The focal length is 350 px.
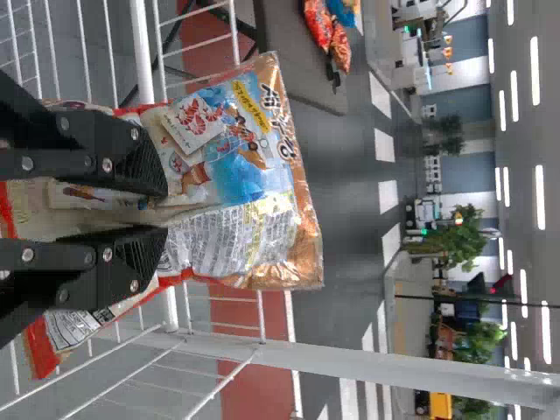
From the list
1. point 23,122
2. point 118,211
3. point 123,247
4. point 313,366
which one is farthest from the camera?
point 313,366

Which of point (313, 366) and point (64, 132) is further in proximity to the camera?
point (313, 366)

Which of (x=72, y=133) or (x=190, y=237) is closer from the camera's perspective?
(x=72, y=133)

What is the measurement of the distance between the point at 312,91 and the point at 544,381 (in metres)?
1.135

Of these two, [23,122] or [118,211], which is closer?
[23,122]

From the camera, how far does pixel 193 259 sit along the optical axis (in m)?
0.191

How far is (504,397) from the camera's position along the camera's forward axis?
0.201 m

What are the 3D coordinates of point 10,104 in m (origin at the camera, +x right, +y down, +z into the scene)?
(-0.078, -0.030, 0.098)

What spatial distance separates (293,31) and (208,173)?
41.09 inches

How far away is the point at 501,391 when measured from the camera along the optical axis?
0.661 feet

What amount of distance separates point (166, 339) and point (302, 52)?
105.1cm

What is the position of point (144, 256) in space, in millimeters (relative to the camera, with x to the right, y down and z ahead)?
(-61, 22, 151)

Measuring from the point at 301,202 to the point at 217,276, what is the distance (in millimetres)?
71

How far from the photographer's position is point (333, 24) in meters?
1.300

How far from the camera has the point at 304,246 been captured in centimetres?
22.8

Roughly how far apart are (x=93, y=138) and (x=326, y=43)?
128.6 centimetres

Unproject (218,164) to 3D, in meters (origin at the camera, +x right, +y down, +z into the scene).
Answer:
(-0.036, -0.024, 0.189)

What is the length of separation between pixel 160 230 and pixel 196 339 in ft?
0.563

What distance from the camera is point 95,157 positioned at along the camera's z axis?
125 mm

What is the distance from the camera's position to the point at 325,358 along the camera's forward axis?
24.7 centimetres

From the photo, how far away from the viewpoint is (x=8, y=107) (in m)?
0.098

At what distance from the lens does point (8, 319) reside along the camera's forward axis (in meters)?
0.098

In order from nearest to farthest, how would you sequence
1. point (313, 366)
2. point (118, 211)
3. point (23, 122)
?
point (23, 122) < point (118, 211) < point (313, 366)
